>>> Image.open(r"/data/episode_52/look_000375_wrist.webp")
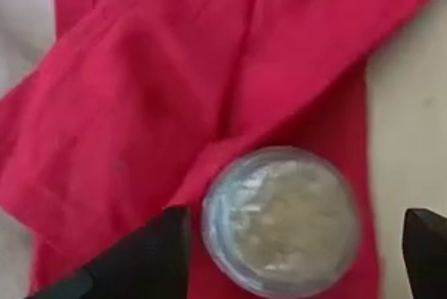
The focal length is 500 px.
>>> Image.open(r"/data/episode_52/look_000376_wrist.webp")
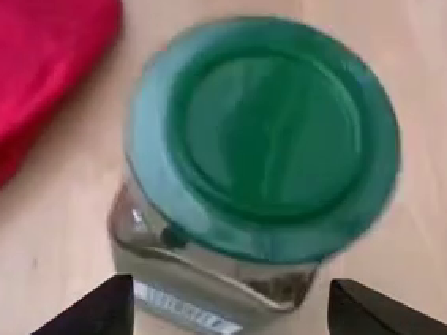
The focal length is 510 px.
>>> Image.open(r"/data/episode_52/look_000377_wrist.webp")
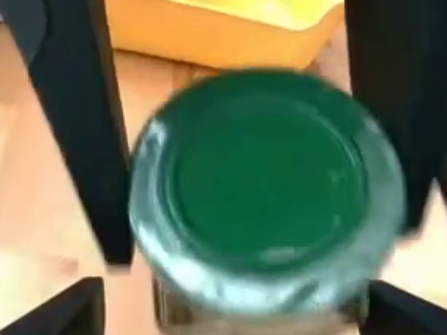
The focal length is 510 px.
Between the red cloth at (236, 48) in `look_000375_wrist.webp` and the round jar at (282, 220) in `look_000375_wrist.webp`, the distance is 8 cm.
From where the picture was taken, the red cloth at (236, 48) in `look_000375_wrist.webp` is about 18 cm away.
